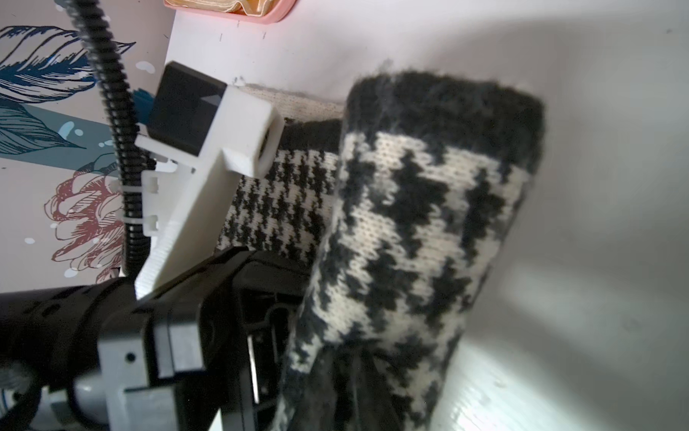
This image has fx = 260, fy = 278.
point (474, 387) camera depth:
11.6 cm
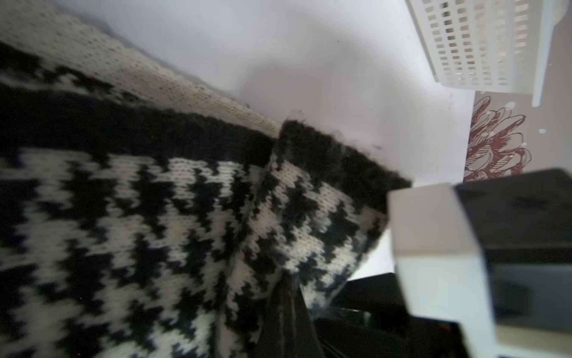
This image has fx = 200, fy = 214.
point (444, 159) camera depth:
39.3 cm
